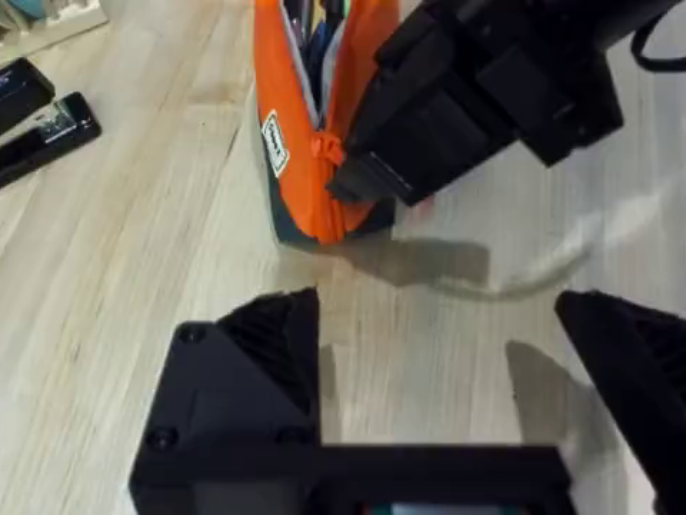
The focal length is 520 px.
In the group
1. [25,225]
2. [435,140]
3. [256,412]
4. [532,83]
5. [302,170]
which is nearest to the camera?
[256,412]

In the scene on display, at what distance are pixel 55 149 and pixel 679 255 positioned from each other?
1.375 ft

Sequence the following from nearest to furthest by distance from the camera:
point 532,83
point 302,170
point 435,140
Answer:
point 532,83, point 435,140, point 302,170

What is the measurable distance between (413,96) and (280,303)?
0.083 metres

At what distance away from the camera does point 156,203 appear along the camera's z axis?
357mm

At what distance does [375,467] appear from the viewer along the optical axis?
0.106 metres

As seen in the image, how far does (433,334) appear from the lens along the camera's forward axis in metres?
0.303

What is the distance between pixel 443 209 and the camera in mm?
336

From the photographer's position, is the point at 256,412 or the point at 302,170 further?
the point at 302,170

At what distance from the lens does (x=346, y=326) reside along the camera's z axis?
0.309 m

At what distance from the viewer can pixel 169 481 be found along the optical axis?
0.112 m

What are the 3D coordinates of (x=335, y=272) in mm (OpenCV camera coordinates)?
(-5, 9, 325)

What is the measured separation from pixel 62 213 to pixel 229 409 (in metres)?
0.294

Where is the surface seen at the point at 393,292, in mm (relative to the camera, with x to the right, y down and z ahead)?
(30, 21, 316)

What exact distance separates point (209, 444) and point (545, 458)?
0.241 feet

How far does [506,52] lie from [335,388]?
0.655 feet

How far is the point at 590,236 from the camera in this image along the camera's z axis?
320mm

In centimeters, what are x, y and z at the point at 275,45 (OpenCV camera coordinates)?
(-3.8, -11.9, 29.2)

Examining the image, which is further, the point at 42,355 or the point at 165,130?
the point at 165,130

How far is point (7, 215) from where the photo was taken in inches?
14.34

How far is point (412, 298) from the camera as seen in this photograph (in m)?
0.313

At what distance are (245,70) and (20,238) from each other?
204 millimetres

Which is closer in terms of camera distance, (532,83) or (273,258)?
(532,83)
